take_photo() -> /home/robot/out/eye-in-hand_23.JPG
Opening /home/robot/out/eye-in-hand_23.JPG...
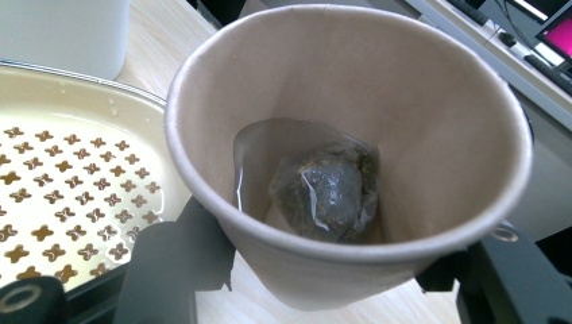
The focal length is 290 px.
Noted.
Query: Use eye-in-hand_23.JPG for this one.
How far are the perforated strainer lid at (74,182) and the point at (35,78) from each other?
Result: Straight line: 58 mm.
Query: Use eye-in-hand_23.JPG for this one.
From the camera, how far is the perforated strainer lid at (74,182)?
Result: Approximately 150 mm.
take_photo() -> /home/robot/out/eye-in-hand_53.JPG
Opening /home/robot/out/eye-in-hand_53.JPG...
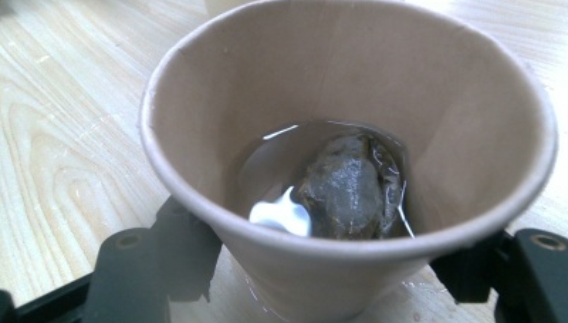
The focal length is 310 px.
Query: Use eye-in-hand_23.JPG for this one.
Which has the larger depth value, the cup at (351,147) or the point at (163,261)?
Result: The cup at (351,147) sits farther back.
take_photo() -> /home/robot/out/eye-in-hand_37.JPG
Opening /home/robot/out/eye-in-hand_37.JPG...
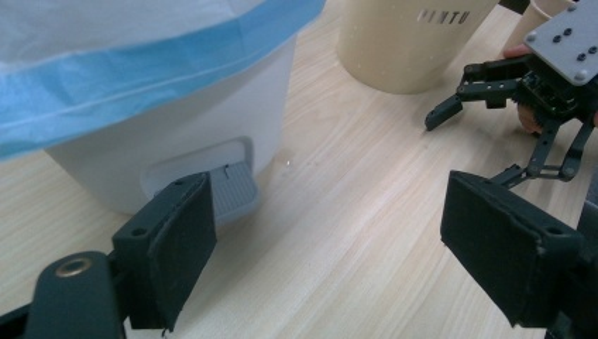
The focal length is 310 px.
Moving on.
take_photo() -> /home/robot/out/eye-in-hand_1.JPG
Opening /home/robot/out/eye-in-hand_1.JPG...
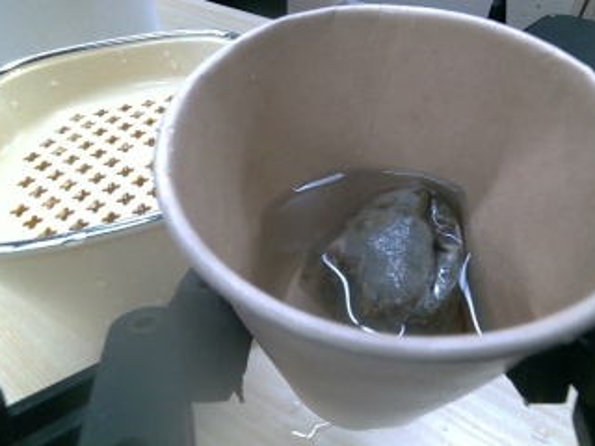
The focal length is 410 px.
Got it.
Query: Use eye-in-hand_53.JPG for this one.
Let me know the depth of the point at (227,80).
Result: Depth: 75 mm.
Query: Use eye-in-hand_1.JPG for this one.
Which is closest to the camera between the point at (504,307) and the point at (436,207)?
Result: The point at (504,307) is closer.
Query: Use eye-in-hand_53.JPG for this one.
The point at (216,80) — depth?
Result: 73 mm or so.
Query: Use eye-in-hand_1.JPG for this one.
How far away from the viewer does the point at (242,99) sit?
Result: It's roughly 83 mm from the lens.
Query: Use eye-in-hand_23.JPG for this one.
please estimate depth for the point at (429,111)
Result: It's roughly 87 mm from the lens.
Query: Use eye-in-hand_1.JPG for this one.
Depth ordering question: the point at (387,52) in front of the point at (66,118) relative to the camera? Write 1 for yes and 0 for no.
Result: 1
